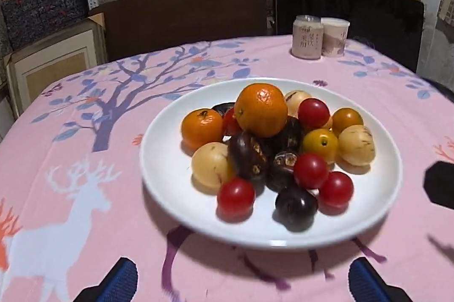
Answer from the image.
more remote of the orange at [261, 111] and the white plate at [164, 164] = white plate
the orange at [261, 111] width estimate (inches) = 2
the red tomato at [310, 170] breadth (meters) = 0.03
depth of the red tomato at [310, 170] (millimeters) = 193
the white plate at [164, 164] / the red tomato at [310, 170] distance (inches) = 5
